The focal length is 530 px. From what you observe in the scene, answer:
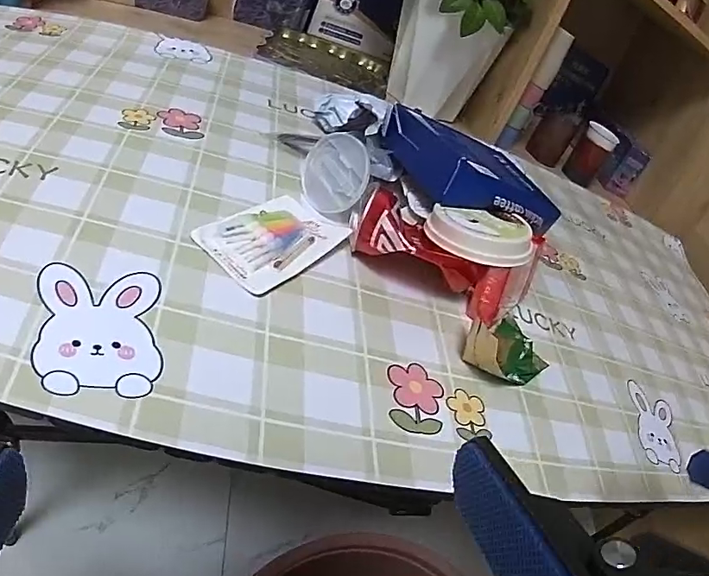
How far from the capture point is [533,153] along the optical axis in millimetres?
909

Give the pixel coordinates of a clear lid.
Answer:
(335, 171)

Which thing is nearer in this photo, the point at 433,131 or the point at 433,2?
the point at 433,131

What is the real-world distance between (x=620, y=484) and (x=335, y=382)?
0.816 feet

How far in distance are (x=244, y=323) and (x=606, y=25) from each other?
110.8 centimetres

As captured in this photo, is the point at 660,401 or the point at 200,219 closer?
the point at 200,219

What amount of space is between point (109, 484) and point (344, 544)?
1.376 feet

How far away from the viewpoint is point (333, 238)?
1.338 feet

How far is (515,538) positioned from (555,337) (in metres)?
0.397

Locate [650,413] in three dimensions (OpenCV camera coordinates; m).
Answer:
(0.293, 0.115, 0.447)

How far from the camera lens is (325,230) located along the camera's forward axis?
16.27 inches

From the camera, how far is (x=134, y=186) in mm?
360

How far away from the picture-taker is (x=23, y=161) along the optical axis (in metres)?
0.327

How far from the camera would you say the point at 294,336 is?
0.323 metres

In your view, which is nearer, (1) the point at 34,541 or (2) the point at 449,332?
(2) the point at 449,332

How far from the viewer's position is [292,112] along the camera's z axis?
1.822ft

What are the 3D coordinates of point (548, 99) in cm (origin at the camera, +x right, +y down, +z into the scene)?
(43.2, -39.2, 103.9)

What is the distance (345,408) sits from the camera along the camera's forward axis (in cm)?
30.1
